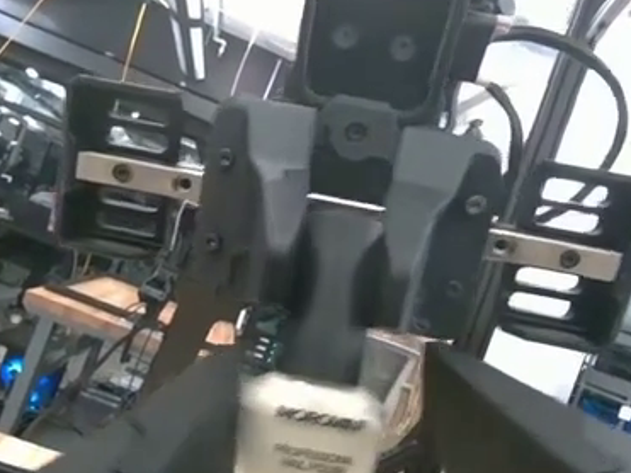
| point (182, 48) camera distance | 4.03 m |
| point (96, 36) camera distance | 4.16 m |
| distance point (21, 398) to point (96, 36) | 3.08 m |
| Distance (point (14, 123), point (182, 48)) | 1.43 m |
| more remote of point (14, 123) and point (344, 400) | point (14, 123) |
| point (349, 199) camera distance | 0.18 m |
